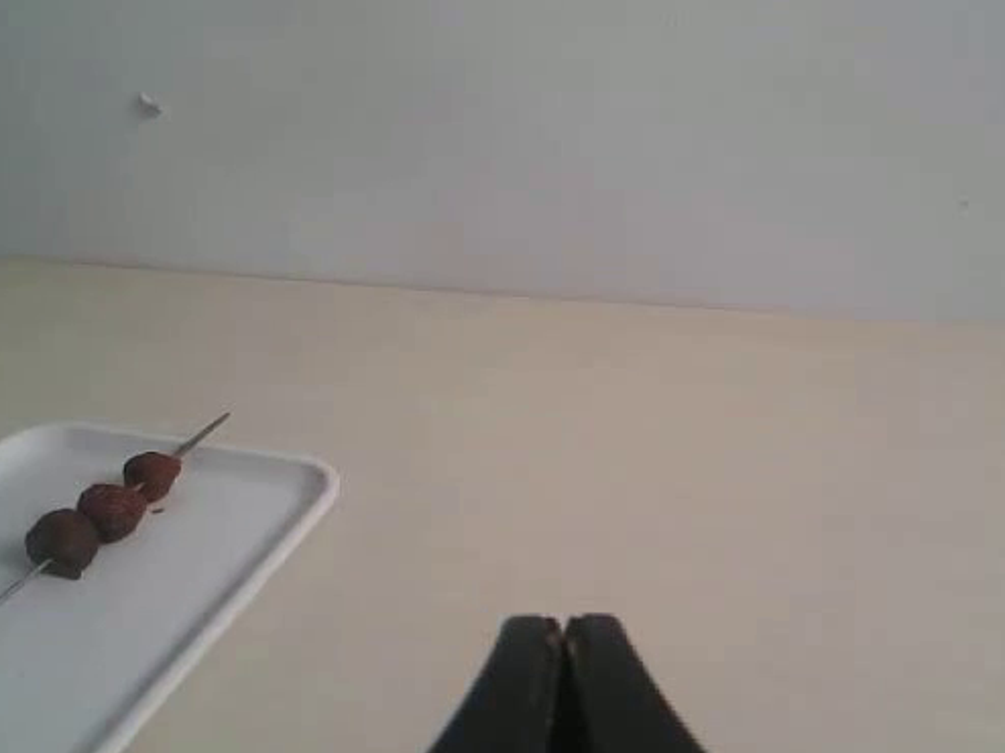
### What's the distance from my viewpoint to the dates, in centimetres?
Around 45.7 cm

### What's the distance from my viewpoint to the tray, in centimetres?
Around 44.3 cm

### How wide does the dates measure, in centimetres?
Around 2.4 cm

